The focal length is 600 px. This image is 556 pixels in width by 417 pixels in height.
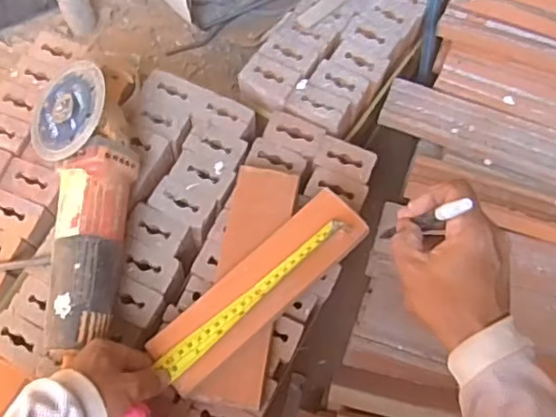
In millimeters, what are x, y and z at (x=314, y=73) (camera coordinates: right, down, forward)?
(41, -156, 696)

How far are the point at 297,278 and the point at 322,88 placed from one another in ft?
0.794

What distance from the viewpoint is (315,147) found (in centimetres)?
66.2

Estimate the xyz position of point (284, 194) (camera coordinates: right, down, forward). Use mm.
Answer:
(6, -14, 618)

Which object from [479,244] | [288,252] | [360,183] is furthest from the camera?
[360,183]

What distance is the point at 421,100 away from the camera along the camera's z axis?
742 millimetres

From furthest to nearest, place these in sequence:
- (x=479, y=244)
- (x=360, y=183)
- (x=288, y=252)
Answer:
(x=360, y=183)
(x=288, y=252)
(x=479, y=244)

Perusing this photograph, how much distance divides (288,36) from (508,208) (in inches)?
12.53

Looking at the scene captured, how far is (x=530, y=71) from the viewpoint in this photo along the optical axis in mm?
709

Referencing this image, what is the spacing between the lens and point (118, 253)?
564mm

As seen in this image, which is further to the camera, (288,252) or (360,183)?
(360,183)

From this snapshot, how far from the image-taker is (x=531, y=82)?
72.3cm

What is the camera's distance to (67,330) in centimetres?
51.9

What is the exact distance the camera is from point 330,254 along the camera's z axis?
56.7 centimetres

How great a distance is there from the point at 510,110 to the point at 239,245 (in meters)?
0.369

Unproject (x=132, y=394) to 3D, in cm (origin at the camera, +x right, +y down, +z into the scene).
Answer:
(-11.5, 14.8, 47.6)

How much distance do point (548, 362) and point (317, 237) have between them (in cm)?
27.9

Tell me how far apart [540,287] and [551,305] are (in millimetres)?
21

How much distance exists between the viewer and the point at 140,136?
65.2 cm

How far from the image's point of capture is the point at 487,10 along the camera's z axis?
27.90 inches
